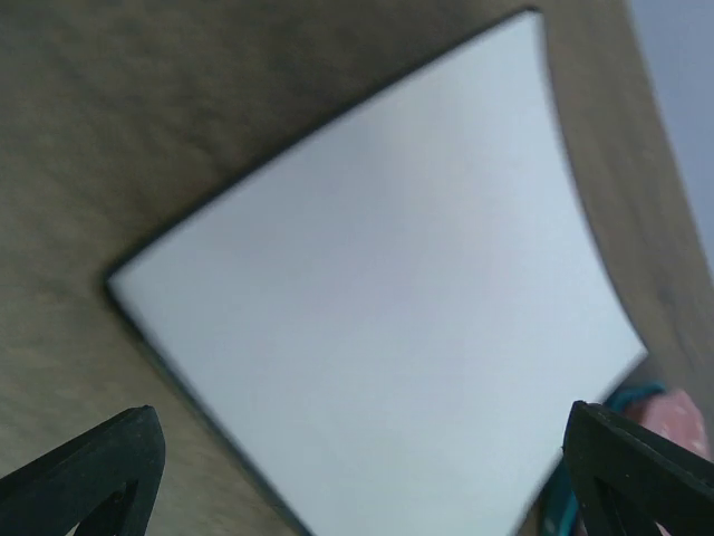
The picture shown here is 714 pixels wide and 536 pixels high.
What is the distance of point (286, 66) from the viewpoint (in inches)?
7.39

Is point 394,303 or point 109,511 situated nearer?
point 109,511

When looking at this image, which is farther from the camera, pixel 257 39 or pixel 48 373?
pixel 257 39

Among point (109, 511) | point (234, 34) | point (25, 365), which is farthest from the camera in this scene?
point (234, 34)

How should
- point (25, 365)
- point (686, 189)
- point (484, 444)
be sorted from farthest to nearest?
1. point (686, 189)
2. point (484, 444)
3. point (25, 365)

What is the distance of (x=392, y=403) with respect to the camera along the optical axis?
0.203 meters

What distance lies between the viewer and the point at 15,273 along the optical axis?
5.52 inches

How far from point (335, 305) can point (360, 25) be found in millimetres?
134

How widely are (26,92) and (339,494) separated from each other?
0.191 metres

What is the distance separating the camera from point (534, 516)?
29.0 cm

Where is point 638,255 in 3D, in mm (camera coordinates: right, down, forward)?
(230, -14, 359)

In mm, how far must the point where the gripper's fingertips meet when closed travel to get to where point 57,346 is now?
117

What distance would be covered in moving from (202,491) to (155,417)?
10.2 cm

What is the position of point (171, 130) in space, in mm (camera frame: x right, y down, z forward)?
(-72, -53, 164)

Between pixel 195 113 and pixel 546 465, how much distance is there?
0.856ft

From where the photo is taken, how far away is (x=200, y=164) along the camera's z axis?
170mm

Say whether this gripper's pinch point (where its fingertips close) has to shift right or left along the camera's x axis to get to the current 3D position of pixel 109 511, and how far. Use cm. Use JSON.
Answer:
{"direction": "left", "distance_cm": 4.8}

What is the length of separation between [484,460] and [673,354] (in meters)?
0.278

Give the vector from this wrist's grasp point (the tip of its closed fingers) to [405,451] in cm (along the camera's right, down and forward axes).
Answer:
(2.0, 5.1, 11.2)

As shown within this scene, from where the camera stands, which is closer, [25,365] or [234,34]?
[25,365]

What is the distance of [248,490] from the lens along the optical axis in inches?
7.26

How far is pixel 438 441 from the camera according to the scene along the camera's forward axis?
0.217 meters

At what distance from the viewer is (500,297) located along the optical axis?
0.238 metres

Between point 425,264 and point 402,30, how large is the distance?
0.120 m

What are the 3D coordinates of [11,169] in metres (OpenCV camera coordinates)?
(-0.113, -0.033, 0.139)

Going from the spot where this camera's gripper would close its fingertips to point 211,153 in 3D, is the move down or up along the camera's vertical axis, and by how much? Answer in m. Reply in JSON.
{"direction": "up", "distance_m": 0.081}

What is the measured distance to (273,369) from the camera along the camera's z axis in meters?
0.174
